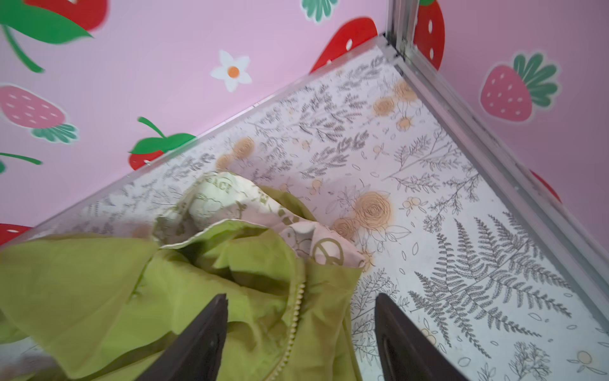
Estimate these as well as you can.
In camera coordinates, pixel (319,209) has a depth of 0.27 meters.
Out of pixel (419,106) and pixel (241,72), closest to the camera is pixel (419,106).
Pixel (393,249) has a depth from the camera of 0.23 meters.
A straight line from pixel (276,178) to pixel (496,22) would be 0.30 meters long.
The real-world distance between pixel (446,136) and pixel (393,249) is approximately 0.14 meters.
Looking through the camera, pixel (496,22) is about 0.23 meters away.
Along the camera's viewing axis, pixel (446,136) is 0.26 meters out.
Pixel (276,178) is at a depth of 0.31 meters.
